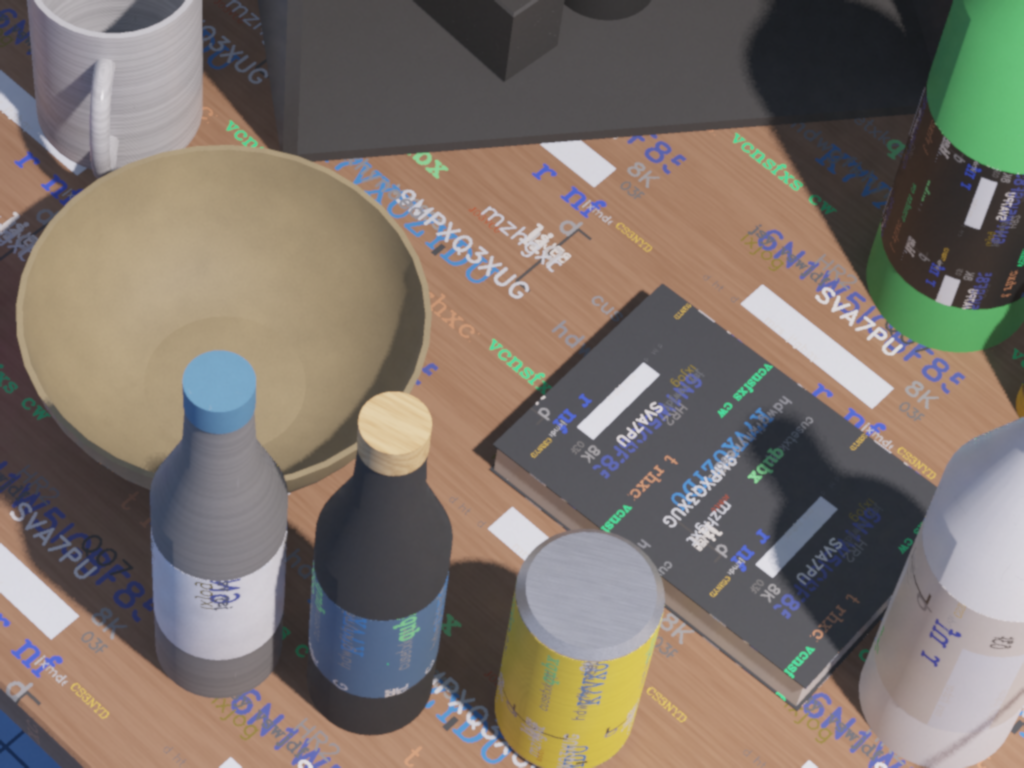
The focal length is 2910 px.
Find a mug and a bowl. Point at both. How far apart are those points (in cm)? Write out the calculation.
Mug: pixel (116, 77), depth ~ 145.9 cm
Bowl: pixel (223, 284), depth ~ 148.4 cm
Offset across the image ~ 11.5 cm
Depth offset = 148.4 - 145.9 = 2.5 cm
Distance = sqrt(offset across the image**2 + depth offset**2) = sqrt(11.5**2 + 2.5**2) = 11.8 cm
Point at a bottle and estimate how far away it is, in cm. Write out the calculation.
Position in the image: (218, 538)
Edges: (151, 524), (286, 524)
Span in pixels = 286 - 151 = 135 px
True span ~ 5.8 cm
Depth = focal length * true span / span in pixels = 2910 * 5.8 / 135 = 125.0 cm
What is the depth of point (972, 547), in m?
1.227
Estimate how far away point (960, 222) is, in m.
1.422
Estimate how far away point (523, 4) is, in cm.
152.7
